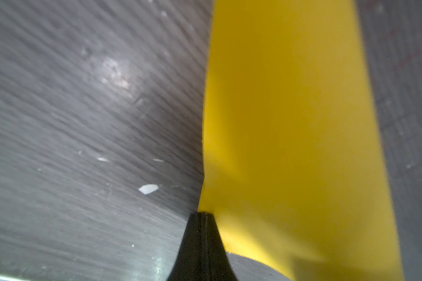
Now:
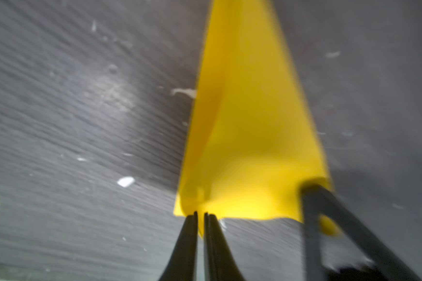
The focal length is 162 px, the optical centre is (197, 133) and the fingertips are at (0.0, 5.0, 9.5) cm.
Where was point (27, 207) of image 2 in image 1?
[30, 204]
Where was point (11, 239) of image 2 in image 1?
[7, 234]
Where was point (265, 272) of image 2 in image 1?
out of view
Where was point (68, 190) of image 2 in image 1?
[81, 191]
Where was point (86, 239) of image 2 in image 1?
[91, 242]
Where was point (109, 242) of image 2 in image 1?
[115, 248]
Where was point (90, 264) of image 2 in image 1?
[91, 266]
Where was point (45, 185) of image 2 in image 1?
[55, 183]
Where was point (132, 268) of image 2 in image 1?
[135, 274]
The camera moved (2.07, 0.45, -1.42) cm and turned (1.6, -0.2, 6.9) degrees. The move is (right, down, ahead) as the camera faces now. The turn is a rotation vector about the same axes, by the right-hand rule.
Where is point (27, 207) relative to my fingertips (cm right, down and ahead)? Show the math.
Same point in image 1: (30, 204)
Lens distortion: small
Without the rotation = (30, 204) rotated by (-1.6, 0.2, -6.9) degrees = (39, 229)
Shift in y = 229 - 207 = 22 px
Pixels from centre = 229 - 133 = 96 px
Depth = (focal length · move down - pixels from centre · move ahead) / shift = (162 · 0.45 - 96 · (-1.42)) / 22 = (72.9 - (-136.32)) / 22 = 209.22 / 22 = 9.5 cm
Right of the camera ≈ -10.0 cm
Down from the camera ≈ 4.1 cm
Offset = (right, down, depth) - fingertips = (-10.0, 4.1, 9.5) - (0.0, 5.0, 9.5) = (-10.0, -0.9, 0.0) cm
Between the fingers? no
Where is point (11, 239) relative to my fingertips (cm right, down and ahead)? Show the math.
Same point in image 1: (7, 234)
Lens distortion: small
Without the rotation = (7, 234) rotated by (-1.6, 0.2, -6.9) degrees = (19, 263)
Shift in y = 263 - 239 = 24 px
Pixels from centre = 263 - 133 = 130 px
Depth = (focal length · move down - pixels from centre · move ahead) / shift = (162 · 0.45 - 130 · (-1.42)) / 24 = (72.9 - (-184.6)) / 24 = 257.5 / 24 = 10.7 cm
Right of the camera ≈ -12.4 cm
Down from the camera ≈ 6.6 cm
Offset = (right, down, depth) - fingertips = (-12.4, 6.6, 10.7) - (0.0, 5.0, 9.5) = (-12.4, 1.6, 1.2) cm
Between the fingers? no
